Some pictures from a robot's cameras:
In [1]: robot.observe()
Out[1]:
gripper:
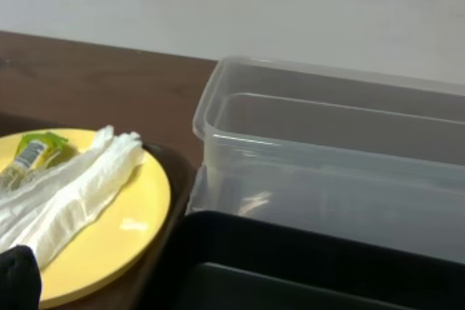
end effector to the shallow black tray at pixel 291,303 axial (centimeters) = 14.1
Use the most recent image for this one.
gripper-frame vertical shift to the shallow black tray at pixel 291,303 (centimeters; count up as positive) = -15.5
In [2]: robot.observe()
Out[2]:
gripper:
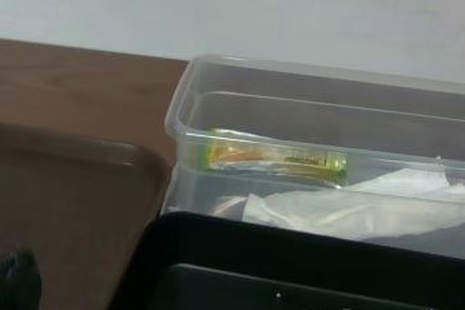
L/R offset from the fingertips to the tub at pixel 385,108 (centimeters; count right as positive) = 12.2
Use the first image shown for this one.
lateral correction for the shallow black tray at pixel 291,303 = right
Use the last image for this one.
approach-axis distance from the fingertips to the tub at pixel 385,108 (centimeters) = 29.1
